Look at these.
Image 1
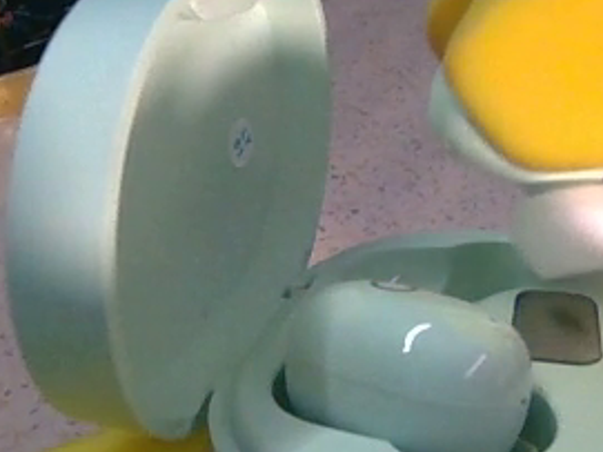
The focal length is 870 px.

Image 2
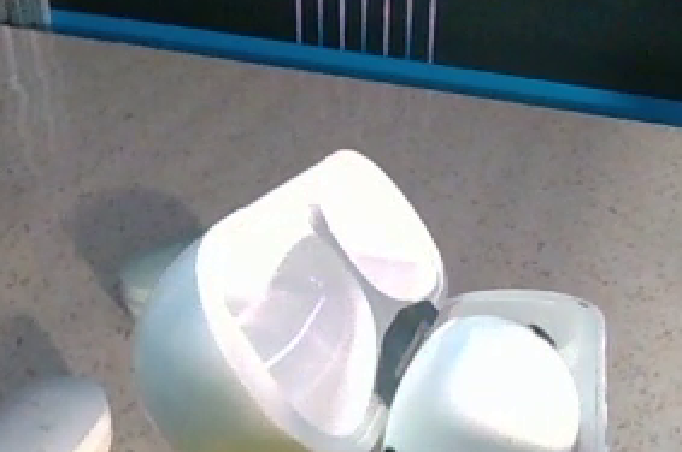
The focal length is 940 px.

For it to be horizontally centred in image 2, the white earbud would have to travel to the left.
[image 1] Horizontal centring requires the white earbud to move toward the left.
